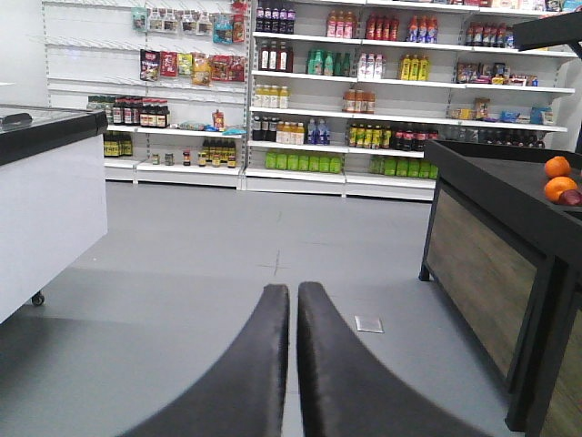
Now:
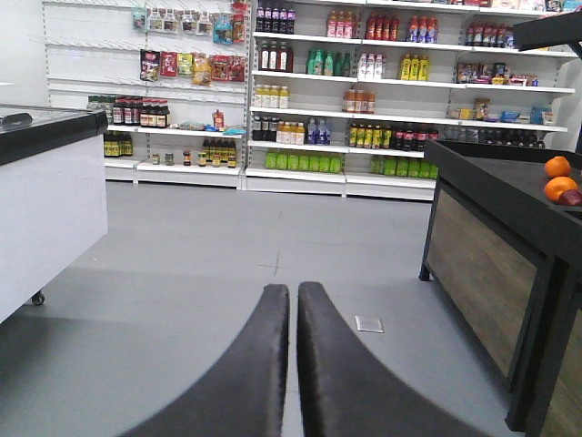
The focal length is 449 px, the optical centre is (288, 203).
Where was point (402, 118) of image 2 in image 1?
[402, 118]
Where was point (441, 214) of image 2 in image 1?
[441, 214]
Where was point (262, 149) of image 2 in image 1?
[262, 149]
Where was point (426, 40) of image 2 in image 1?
[426, 40]
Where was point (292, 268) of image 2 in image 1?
[292, 268]
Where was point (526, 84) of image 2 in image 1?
[526, 84]
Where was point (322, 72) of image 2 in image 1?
[322, 72]
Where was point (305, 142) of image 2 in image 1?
[304, 142]
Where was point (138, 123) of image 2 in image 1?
[138, 123]
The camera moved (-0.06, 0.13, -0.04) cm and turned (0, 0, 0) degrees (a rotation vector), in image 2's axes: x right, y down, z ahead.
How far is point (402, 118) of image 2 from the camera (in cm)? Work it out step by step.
Same point in image 1: (402, 118)
Lens distortion: small
Corrected for the turn = (402, 118) rotated by (0, 0, 0) degrees = (402, 118)
Parallax in x = 402 - 402 = 0 px, too small to triangulate
Depth ≈ 386.4 cm
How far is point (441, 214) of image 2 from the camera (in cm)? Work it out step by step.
Same point in image 1: (441, 214)
Lens distortion: small
Corrected for the turn = (441, 214) rotated by (0, 0, 0) degrees = (441, 214)
Parallax in x = 441 - 441 = 0 px, too small to triangulate
Depth ≈ 218.8 cm
